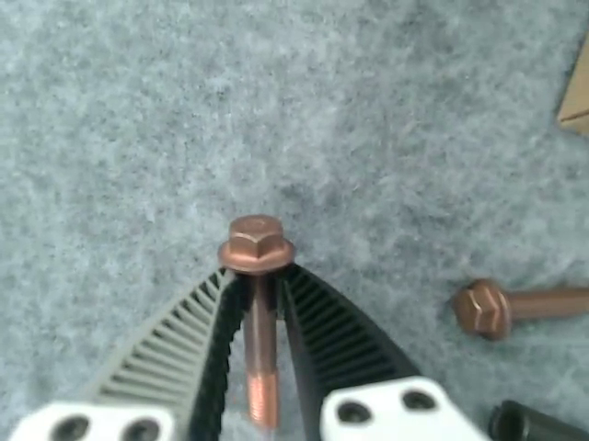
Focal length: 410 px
Along the camera's viewing axis, the spot at x=192, y=388 is 3.0 inches out.
The copper bolt seen at x=259, y=322 lies at roughly 4.5 inches from the camera.
The spot at x=388, y=50 has a depth from the camera of 5.6 inches.
The extra depth of the spot at x=286, y=73 over the spot at x=358, y=415 is 2.7 inches.
From the lens, the spot at x=471, y=378 is about 5.5 inches away.
The camera depth at the spot at x=96, y=412 is 2.7 inches.
The distance separating the copper bolt seen at x=259, y=322 and the spot at x=286, y=73 is roughly 3.3 inches.
The camera depth at the spot at x=468, y=162 is 5.6 inches.
